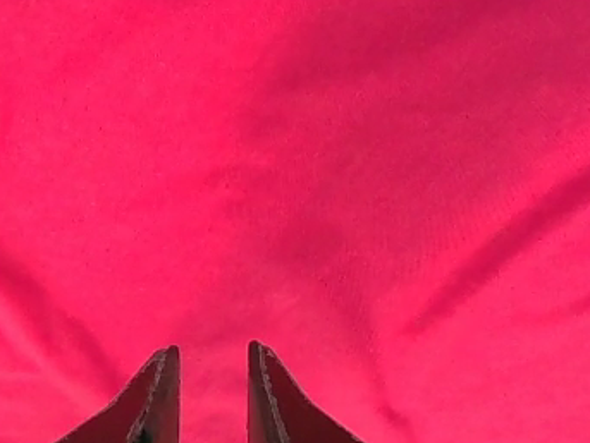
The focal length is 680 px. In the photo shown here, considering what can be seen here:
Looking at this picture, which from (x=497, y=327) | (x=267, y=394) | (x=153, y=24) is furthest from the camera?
(x=497, y=327)

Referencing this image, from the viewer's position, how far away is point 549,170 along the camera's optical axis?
264 millimetres

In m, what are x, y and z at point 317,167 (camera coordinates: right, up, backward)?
(0.008, 0.019, -0.250)

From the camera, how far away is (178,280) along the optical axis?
26.4 centimetres

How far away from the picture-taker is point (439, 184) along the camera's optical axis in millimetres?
261

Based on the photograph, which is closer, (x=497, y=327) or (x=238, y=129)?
(x=238, y=129)

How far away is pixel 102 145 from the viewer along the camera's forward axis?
0.23 meters

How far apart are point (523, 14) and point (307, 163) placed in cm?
8.5

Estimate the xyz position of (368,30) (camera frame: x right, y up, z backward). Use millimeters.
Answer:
(23, 62, -229)

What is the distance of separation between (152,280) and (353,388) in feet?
0.34

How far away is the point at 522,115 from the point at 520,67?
0.02 m

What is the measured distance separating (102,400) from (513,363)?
0.18m

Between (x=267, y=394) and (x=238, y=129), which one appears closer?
(x=267, y=394)

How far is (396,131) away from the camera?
24.8 cm

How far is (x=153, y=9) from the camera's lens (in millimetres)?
215

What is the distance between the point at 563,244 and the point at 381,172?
8.3 centimetres

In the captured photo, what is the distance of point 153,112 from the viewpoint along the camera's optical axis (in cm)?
23.1

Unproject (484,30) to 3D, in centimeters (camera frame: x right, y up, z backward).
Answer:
(6.1, 6.2, -23.5)

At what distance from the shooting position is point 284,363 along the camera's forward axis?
29.1 cm

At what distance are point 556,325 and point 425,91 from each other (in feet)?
0.42

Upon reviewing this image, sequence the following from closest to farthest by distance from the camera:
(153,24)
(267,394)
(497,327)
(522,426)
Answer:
(267,394), (153,24), (497,327), (522,426)

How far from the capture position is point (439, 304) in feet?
0.94

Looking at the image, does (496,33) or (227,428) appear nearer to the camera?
(496,33)
